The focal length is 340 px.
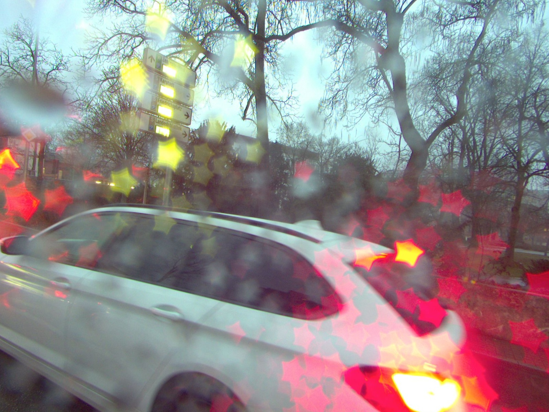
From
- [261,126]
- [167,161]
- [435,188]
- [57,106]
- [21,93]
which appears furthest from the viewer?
[167,161]

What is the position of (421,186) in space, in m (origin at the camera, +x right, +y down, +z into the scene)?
(3.75, -0.49, 8.94)

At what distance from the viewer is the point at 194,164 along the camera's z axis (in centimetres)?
3070

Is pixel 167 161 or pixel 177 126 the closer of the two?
pixel 177 126

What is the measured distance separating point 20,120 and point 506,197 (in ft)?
105

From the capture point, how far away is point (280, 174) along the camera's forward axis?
41.4m

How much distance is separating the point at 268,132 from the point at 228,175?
2925 centimetres

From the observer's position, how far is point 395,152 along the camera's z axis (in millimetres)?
11259

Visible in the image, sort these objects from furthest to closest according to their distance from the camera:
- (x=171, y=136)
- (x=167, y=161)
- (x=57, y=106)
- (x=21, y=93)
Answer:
(x=167, y=161), (x=57, y=106), (x=21, y=93), (x=171, y=136)

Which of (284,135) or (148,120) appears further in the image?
(148,120)

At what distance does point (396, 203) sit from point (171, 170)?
2600 centimetres

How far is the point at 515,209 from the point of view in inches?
763

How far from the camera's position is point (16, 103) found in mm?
12949

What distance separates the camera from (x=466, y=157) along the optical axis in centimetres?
1383

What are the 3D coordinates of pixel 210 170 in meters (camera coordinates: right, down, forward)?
(-6.05, -3.24, 31.56)

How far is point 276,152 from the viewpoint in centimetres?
4148

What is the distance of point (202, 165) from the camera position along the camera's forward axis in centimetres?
3260

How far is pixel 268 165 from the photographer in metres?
18.5

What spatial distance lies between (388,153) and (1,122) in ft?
47.8

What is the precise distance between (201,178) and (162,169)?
3764mm

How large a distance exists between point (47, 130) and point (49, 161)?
48.3 inches

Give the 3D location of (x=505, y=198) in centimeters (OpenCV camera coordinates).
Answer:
(1849, -54, 2838)

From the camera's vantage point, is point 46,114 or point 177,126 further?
point 46,114
